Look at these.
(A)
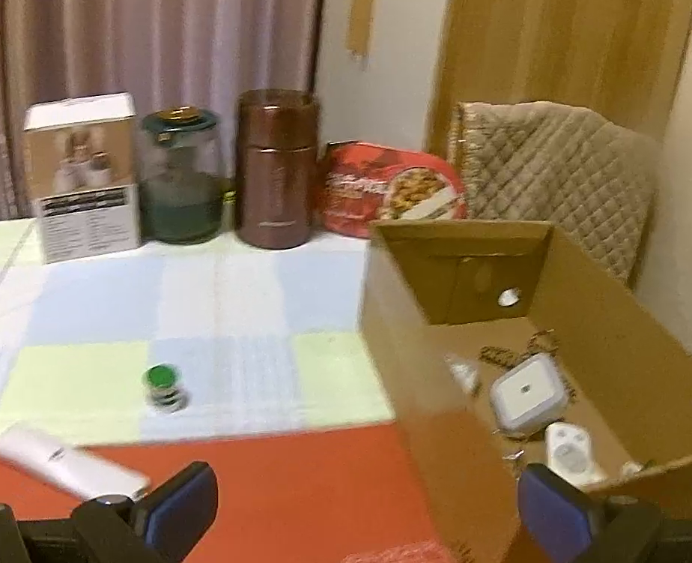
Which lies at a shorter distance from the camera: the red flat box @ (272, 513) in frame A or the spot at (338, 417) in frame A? the red flat box @ (272, 513) in frame A
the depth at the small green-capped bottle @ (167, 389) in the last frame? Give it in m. 0.459 m
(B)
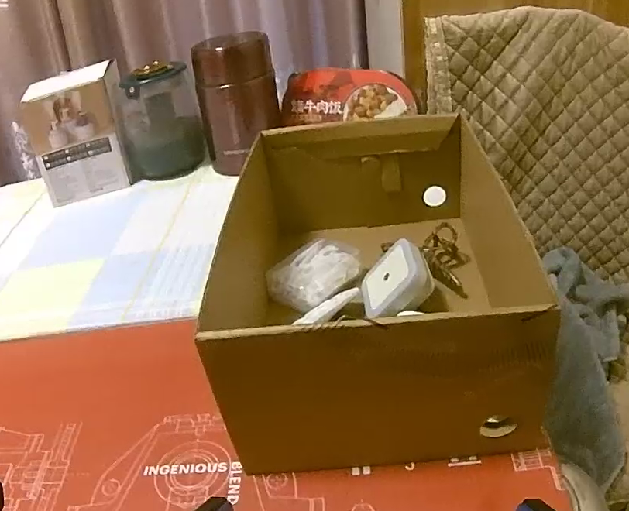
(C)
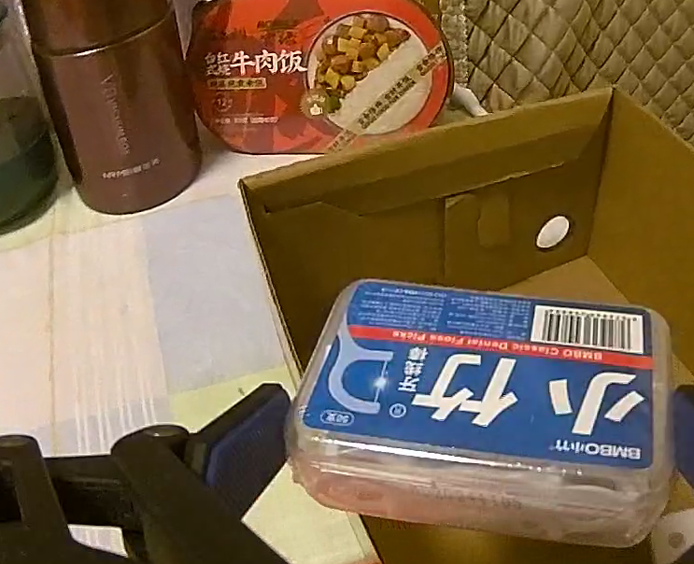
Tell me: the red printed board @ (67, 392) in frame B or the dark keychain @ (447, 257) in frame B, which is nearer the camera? the red printed board
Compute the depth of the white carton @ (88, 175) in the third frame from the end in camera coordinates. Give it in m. 0.625 m
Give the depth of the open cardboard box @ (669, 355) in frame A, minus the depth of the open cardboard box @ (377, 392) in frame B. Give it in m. 0.072 m
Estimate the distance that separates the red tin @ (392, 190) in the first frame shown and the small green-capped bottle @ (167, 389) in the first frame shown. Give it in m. 0.422 m
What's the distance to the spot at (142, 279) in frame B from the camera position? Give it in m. 0.638 m
